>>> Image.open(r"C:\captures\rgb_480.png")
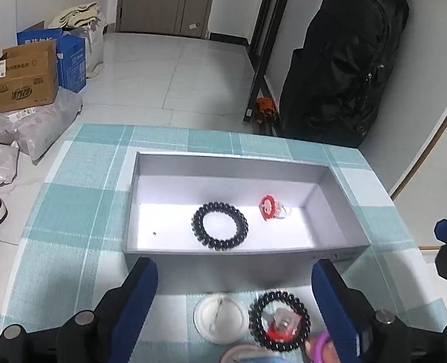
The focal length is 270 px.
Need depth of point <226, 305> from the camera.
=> Roughly 7.6 in.
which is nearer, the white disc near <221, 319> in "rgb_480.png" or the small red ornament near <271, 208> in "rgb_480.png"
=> The white disc.
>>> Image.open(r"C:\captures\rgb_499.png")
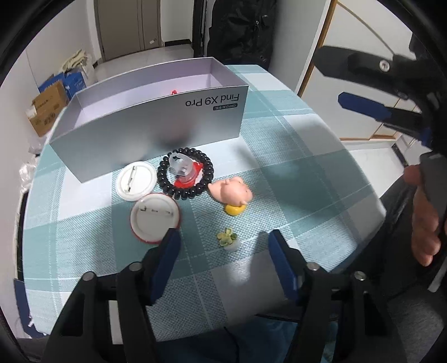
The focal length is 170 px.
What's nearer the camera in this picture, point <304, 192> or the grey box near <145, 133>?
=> The grey box near <145, 133>.
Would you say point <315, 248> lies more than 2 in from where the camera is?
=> Yes.
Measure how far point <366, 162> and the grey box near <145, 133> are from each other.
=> Roughly 47.9 in.
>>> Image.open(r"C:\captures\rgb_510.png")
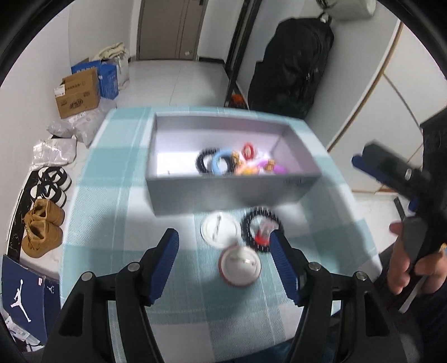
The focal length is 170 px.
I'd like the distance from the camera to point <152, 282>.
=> Roughly 2.5 in.
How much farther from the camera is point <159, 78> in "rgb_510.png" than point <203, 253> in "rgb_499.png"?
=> 47.2 in.
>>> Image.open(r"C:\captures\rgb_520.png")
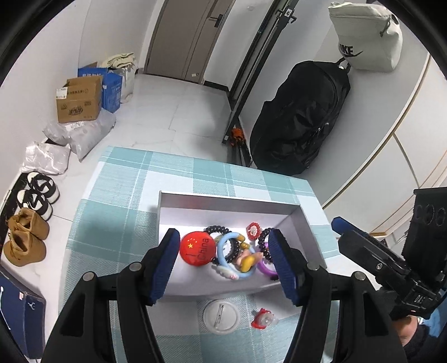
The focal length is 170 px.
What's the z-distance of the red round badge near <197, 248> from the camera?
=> Roughly 7.3 in.
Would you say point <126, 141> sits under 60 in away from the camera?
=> Yes.
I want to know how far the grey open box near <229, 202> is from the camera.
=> Roughly 7.4 in.
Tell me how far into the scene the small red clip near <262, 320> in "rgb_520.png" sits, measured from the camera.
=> Roughly 5.7 in.
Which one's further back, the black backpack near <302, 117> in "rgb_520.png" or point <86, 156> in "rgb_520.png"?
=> Point <86, 156> in "rgb_520.png".
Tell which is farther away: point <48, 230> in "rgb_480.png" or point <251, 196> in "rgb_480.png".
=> Point <251, 196> in "rgb_480.png".
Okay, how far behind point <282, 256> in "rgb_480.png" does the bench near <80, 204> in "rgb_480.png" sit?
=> Roughly 2.5 in.
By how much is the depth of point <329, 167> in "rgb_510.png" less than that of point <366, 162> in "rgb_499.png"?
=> 20.8 in.
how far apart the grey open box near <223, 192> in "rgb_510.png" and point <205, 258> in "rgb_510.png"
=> Roughly 2.6 in.
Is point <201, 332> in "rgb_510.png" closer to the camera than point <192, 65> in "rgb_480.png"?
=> Yes.
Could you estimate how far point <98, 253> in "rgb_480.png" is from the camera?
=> Roughly 8.0 in.
